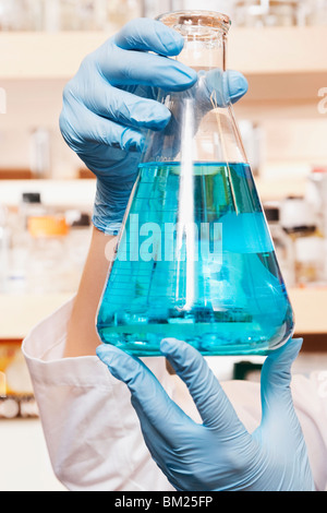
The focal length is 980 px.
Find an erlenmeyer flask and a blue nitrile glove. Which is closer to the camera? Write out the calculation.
Erlenmeyer flask: pixel (195, 227), depth ≈ 58.1 cm
Blue nitrile glove: pixel (219, 427), depth ≈ 65.1 cm
Compare the depths: 58.1 < 65.1
Answer: erlenmeyer flask
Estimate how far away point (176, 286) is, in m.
0.57
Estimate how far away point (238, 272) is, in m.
0.58
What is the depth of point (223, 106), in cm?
62.6
